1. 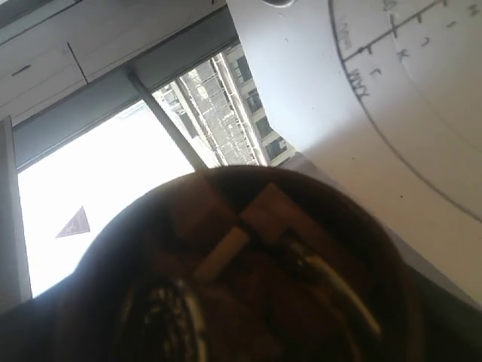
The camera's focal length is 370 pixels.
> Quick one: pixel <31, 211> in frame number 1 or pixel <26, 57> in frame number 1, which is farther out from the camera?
Pixel <26, 57> in frame number 1.
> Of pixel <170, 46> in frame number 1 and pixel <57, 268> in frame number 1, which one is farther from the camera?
Pixel <170, 46> in frame number 1.
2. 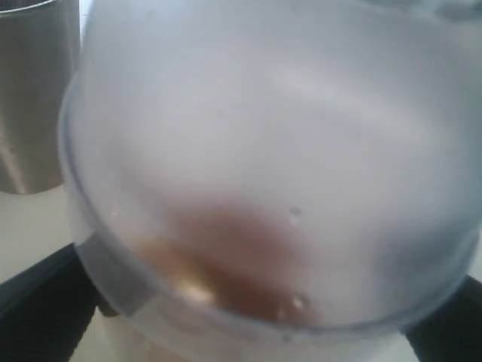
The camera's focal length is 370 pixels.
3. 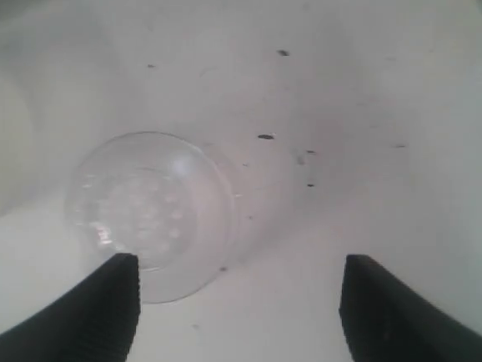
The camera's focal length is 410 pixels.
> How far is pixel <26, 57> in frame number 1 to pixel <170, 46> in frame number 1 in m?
~0.89 m.
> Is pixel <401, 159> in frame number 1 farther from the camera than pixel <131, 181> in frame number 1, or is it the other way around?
Pixel <131, 181> in frame number 1.
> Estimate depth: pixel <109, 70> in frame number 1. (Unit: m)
~1.97 m.
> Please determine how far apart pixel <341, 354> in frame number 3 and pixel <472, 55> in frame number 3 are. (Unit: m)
~0.20 m.
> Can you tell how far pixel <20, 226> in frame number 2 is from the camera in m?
~0.20 m.
